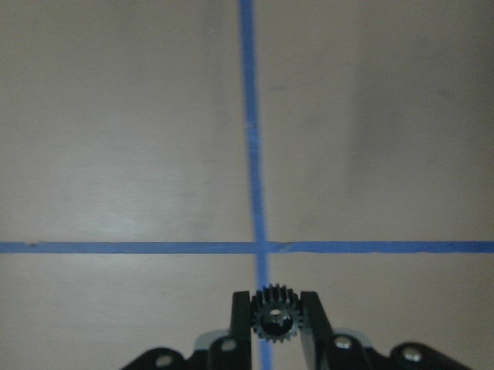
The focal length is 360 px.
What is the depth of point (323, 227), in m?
0.26
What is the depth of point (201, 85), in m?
0.24
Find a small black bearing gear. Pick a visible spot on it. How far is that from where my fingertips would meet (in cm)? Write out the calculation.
Where the fingertips would meet: at (275, 316), depth ≈ 16.0 cm
Small black bearing gear: at (275, 306), depth ≈ 14.0 cm
Ahead = object depth - fingertip depth = 14.0 - 16.0 = -2.0 cm
Right of the fingertips ≈ -0.2 cm
Down from the fingertips ≈ -1.1 cm
Total distance = √(ahead² + right² + down²) = √((-2.0)² + (-0.2)² + (-1.1)²) = 2.3 cm
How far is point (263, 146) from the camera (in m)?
0.25
